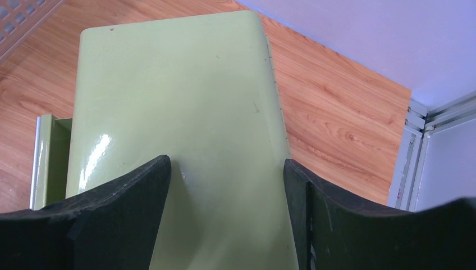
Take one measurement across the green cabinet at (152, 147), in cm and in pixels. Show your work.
Physical span: about 14.3 cm
Endpoints: (70, 153), (287, 139)
Span in pixels = sqrt((287 - 70)^2 + (153 - 139)^2) = 217 px
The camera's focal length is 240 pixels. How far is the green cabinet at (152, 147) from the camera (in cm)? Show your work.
Distance from the camera = focal length * physical span / span in pixels = 240 * 14.3 / 217 = 15.8 cm
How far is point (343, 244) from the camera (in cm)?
6.4
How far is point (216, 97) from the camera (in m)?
0.164
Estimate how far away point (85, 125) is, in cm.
15.9
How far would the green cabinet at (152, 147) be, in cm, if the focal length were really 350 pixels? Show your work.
Distance from the camera = focal length * physical span / span in pixels = 350 * 14.3 / 217 = 23.1 cm
